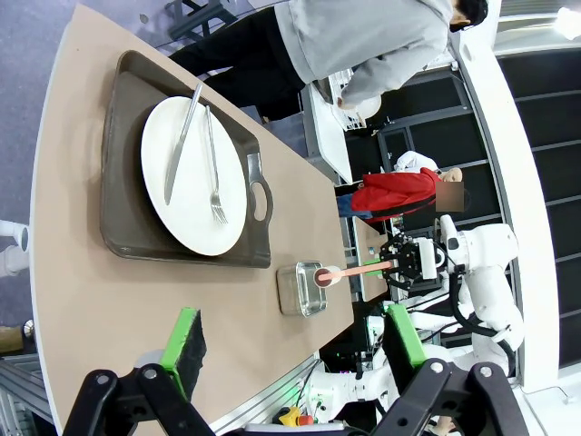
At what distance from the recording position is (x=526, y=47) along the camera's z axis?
11.529 feet

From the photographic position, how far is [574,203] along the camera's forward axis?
3.261 m

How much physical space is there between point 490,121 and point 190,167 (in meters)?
4.709

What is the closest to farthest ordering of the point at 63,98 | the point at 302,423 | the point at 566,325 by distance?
the point at 63,98 → the point at 302,423 → the point at 566,325

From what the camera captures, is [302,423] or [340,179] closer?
[302,423]

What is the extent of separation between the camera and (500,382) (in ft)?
0.267

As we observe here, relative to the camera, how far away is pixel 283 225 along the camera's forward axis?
2.663 ft

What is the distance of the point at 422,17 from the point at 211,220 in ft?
3.072

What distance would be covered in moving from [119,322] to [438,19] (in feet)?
3.872

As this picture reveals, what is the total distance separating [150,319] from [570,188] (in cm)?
496.4

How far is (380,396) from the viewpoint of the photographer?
3.460 ft

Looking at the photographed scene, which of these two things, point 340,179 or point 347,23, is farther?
point 340,179

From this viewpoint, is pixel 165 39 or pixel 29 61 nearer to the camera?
pixel 29 61

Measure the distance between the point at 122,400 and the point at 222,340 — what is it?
1.439 feet

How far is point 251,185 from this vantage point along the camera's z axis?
678mm

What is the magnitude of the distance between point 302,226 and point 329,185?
1.365ft

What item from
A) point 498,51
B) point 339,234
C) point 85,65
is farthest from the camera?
point 498,51

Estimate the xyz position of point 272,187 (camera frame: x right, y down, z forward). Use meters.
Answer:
(-0.041, -0.085, 0.792)

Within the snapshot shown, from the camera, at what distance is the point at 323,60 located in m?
1.028

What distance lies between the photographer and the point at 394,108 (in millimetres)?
4777

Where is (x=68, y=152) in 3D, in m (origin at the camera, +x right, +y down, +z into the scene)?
(-0.245, -0.078, 0.303)

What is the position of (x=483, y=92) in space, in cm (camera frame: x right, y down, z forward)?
(280.7, -189.5, 395.4)

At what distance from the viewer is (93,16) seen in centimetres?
33.8
